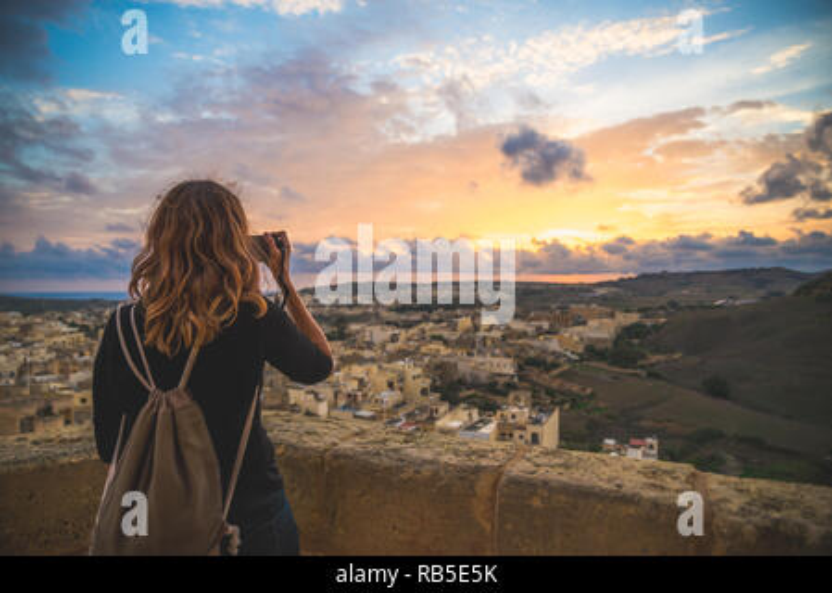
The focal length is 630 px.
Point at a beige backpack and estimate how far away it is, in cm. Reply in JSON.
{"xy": [165, 475], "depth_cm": 127.2}
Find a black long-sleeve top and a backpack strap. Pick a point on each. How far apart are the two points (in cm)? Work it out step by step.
Black long-sleeve top: pixel (210, 390), depth ~ 136.8 cm
Backpack strap: pixel (241, 449), depth ~ 140.3 cm
Offset across the image ~ 14.9 cm
Depth offset = 140.3 - 136.8 = 3.5 cm
Straight-line distance = sqrt(offset across the image**2 + depth offset**2) = sqrt(14.9**2 + 3.5**2) = 15.3 cm
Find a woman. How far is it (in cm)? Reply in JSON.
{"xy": [230, 353], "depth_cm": 138.0}
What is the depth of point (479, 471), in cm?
185.5
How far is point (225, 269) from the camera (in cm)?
139.2
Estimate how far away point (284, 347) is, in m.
1.41
